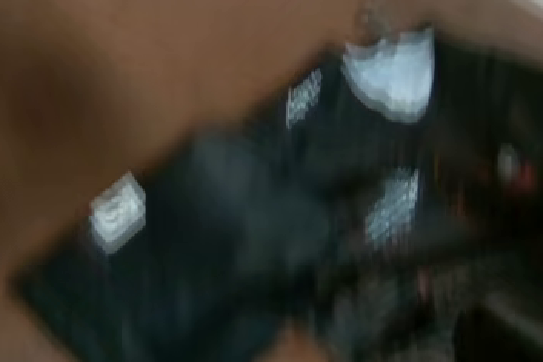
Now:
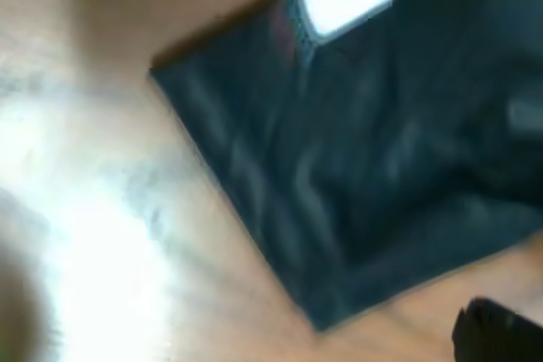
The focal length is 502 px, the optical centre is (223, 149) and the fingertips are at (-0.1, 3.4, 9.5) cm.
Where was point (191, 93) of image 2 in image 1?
[35, 292]
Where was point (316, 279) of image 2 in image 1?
out of view
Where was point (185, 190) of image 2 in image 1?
out of view
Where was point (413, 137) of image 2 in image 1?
[186, 291]
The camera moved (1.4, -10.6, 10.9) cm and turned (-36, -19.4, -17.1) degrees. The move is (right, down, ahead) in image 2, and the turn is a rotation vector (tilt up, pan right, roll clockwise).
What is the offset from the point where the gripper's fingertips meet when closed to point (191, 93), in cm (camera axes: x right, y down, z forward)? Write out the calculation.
Same point in image 1: (35, 292)
Lens distortion: small
Without the rotation = (35, 292) rotated by (36, 19.4, 17.1) degrees = (227, -68)
Shift in y = -68 − 93 = -161 px
Pixels from centre = -68 − 149 = -217 px
Depth = (focal length × move down − pixels from centre × move ahead) / shift = (502 × (-10.6) − (-217) × 10.9) / (-161) = (-5321.2 − (-2365.3)) / (-161) = -2955.9 / (-161) = 18.4 cm
Right of the camera = (x − centre x) × depth / focal length = (191 − 223) × 18.4 / 502 = -1.2 cm
Down from the camera = (y − centre y) × depth / focal length = (93 − 149) × 18.4 / 502 = -2.1 cm
Offset = (right, down, depth) − fingertips = (-1.2, -2.1, 18.4) − (-0.1, 3.4, 9.5) = (-1.1, -5.5, 8.9) cm
Between the fingers? no
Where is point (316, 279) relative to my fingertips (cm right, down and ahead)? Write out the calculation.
Same point in image 1: out of view, so can't triangulate
Estimated depth ≈ 21.4 cm
Right of the camera = (x − centre x) × depth / focal length = (316 − 223) × 21.4 / 502 = 4.0 cm
Down from the camera = (y − centre y) × depth / focal length = (279 − 149) × 21.4 / 502 = 5.5 cm
Offset = (right, down, depth) − fingertips = (4.0, 5.5, 21.4) − (-0.1, 3.4, 9.5) = (4.1, 2.1, 11.9) cm
Between the fingers? no
